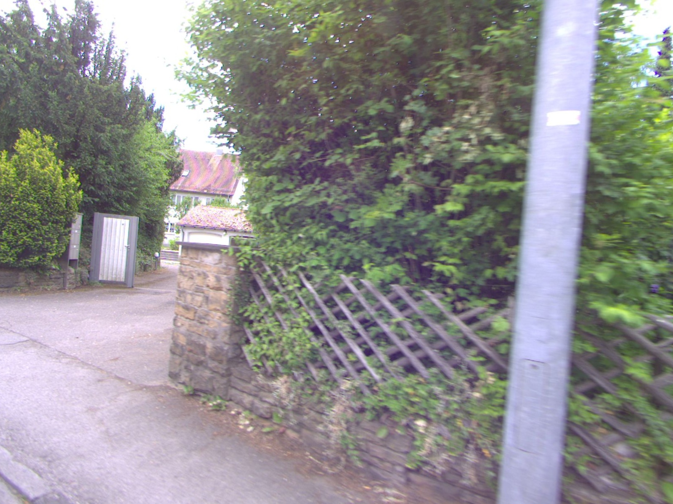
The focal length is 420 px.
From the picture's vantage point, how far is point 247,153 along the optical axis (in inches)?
155

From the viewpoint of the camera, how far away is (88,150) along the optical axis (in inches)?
391

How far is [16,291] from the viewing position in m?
8.11

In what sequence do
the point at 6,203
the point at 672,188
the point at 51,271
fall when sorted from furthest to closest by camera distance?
the point at 51,271 > the point at 6,203 > the point at 672,188

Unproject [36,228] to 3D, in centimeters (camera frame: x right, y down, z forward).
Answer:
(-592, -44, 837)

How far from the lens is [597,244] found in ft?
7.46

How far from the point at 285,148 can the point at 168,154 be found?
1251cm

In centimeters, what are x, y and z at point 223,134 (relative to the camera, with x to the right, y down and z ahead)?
(-101, -102, 380)

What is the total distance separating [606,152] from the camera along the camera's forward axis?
234 cm

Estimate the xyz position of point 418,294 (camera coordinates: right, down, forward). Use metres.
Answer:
(0.57, 0.28, 2.85)

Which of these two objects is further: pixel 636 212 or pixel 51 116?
pixel 51 116

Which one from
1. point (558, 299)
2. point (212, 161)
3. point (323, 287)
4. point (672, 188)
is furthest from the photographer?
point (212, 161)

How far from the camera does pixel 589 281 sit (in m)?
2.02

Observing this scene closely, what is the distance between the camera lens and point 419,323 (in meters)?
2.72

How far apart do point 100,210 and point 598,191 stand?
1322 cm

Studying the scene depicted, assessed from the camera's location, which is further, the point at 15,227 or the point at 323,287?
the point at 15,227

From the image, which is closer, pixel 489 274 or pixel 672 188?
pixel 672 188

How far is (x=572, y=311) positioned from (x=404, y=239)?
49.2 inches

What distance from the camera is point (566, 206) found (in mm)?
1837

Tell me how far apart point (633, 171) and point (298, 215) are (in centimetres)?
228

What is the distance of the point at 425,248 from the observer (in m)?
2.79

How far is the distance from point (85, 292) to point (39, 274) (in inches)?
36.4

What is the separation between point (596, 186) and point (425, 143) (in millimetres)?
960
